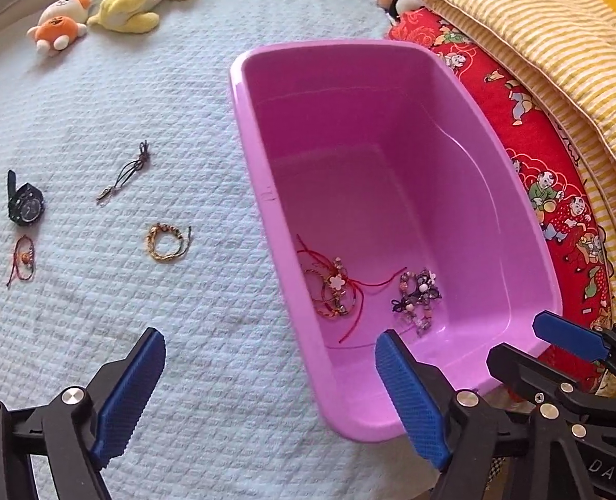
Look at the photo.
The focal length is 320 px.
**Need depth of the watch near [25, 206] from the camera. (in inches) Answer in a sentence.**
The watch near [25, 206] is at a depth of 13.3 inches.

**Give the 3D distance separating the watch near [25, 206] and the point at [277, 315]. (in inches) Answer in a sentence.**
The Euclidean distance from the watch near [25, 206] to the point at [277, 315] measures 16.5 inches.

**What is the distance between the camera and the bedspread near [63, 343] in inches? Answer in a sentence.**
The range from the camera to the bedspread near [63, 343] is 12.8 inches.

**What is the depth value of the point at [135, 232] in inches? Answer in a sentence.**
From the lens, the point at [135, 232] is about 15.1 inches away.

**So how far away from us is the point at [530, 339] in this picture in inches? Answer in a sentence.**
The picture puts the point at [530, 339] at a depth of 9.1 inches.

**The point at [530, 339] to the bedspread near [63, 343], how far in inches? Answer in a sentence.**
Measured in 3D, the distance from the point at [530, 339] to the bedspread near [63, 343] is 21.5 inches.

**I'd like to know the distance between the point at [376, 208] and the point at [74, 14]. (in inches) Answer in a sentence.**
The direct distance between the point at [376, 208] and the point at [74, 14] works out to 32.0 inches.

